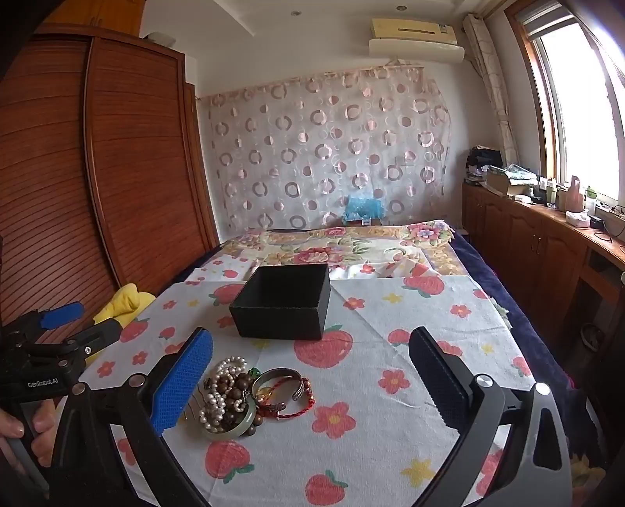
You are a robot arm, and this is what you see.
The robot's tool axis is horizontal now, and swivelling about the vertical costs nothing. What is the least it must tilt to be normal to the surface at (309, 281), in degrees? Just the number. 16
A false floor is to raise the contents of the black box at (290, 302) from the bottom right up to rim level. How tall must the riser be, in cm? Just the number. 5
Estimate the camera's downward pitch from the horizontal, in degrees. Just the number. 24
